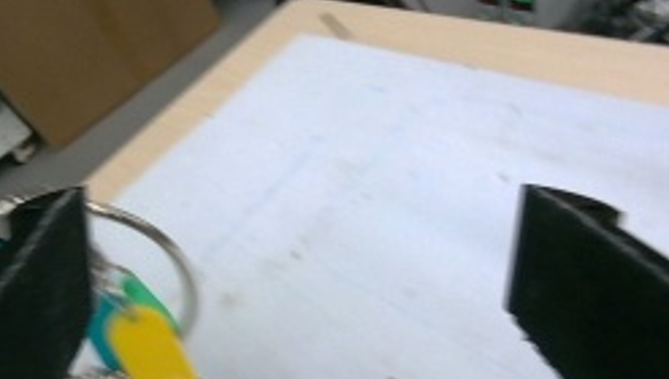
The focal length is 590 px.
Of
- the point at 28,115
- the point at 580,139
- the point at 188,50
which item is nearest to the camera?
the point at 580,139

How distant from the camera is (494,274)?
35.4 centimetres

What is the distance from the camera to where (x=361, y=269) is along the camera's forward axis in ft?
1.249

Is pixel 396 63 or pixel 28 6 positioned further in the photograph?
pixel 28 6

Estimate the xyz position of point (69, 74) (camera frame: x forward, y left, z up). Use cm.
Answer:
(181.4, 86.2, 37.7)

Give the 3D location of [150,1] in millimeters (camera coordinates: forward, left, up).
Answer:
(1919, 619, 635)

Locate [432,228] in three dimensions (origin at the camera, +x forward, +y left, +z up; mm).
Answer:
(389, -60, -25)

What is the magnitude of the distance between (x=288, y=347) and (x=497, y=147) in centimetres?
19.6

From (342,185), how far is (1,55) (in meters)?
1.635

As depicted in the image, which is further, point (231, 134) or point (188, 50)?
point (188, 50)

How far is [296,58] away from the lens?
0.573m

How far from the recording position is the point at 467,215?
0.389 metres

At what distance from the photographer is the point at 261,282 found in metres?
0.395

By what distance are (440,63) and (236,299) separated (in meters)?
0.257

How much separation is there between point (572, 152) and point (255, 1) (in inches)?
77.20

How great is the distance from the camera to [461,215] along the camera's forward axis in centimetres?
39.0

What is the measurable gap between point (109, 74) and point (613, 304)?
2031mm

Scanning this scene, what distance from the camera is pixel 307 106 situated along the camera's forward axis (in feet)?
1.687

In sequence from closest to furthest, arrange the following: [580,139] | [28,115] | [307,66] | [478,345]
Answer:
[478,345]
[580,139]
[307,66]
[28,115]

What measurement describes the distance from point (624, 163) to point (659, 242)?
61 mm

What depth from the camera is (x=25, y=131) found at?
1835 millimetres

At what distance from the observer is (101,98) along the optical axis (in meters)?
1.919
